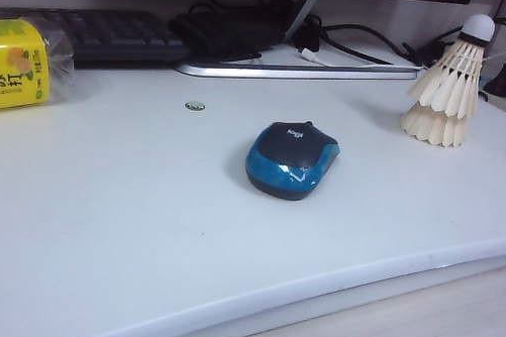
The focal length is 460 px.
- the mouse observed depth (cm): 30.8
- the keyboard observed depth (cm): 44.6
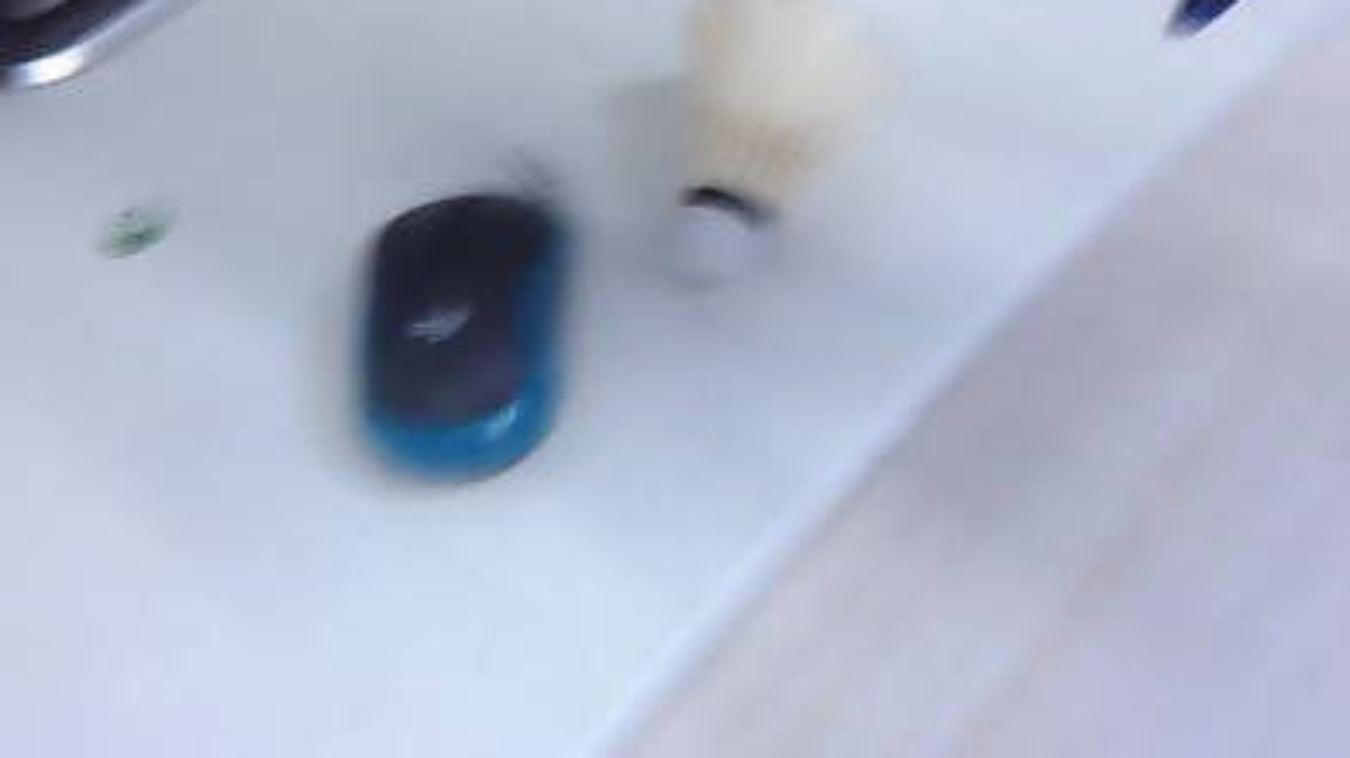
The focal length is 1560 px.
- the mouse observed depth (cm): 41.9
